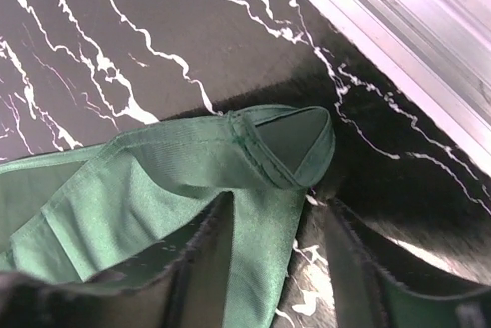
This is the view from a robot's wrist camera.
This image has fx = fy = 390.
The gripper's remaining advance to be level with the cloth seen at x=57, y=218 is 50 millimeters.
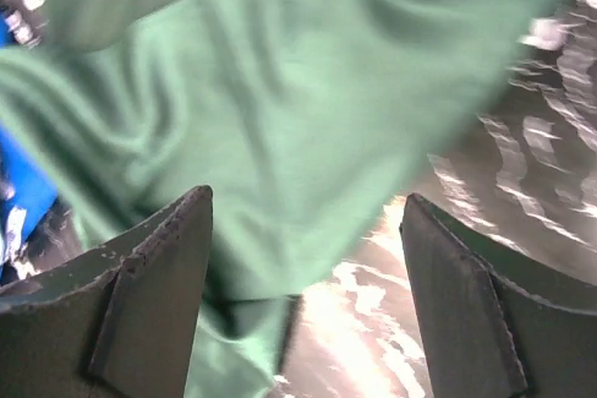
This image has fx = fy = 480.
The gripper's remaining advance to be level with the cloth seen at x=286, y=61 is 146 millimeters.
